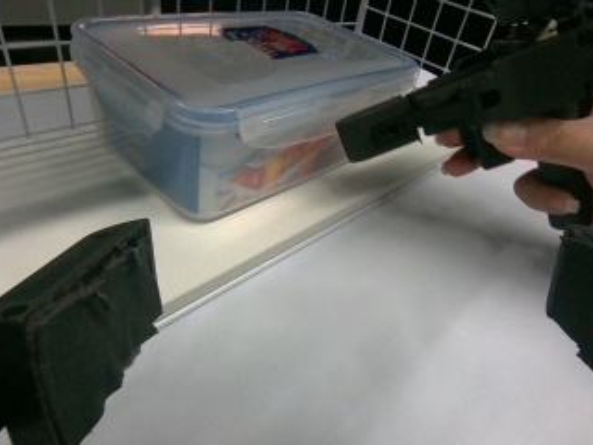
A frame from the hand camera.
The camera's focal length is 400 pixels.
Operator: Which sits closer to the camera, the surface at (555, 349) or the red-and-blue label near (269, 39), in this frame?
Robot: The surface at (555, 349).
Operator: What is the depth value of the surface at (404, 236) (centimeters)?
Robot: Approx. 26 centimeters.
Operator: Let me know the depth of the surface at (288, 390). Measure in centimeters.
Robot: Approx. 17 centimeters.
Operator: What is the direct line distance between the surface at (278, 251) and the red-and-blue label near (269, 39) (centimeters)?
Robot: Approx. 13 centimeters.
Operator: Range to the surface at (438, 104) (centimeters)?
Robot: Approx. 20 centimeters.
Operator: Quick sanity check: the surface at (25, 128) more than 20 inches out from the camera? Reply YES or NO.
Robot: NO.
